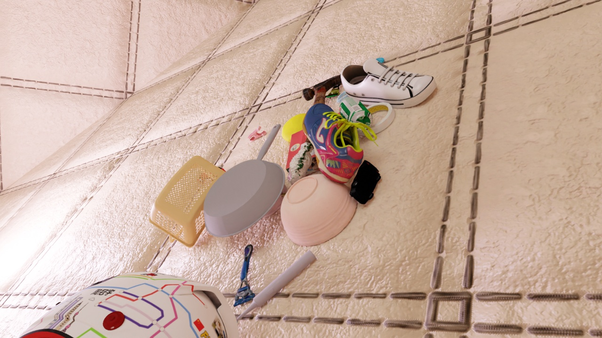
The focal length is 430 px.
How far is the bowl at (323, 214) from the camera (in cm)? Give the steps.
Opposite edges: (280, 208), (356, 208)
Physical size ≈ 14.3 cm
Size in the image = 356 - 280 = 76 px
Distance = focal length * physical size / size in the image = 430 * 14.3 / 76 = 80.9 cm
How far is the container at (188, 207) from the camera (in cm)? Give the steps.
Opposite edges: (211, 162), (168, 235)
Physical size ≈ 20.0 cm
Size in the image = sqrt((211 - 168)^2 + (235 - 162)^2) = 85 px
Distance = focal length * physical size / size in the image = 430 * 20.0 / 85 = 101.2 cm
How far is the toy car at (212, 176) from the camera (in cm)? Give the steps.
Opposite edges: (198, 173), (224, 172)
Physical size ≈ 7.2 cm
Size in the image = sqrt((224 - 198)^2 + (173 - 172)^2) = 26 px
Distance = focal length * physical size / size in the image = 430 * 7.2 / 26 = 119.1 cm
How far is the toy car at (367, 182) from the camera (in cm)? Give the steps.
Opposite edges: (373, 165), (357, 201)
Physical size ≈ 7.3 cm
Size in the image = sqrt((373 - 357)^2 + (201 - 165)^2) = 39 px
Distance = focal length * physical size / size in the image = 430 * 7.3 / 39 = 80.5 cm
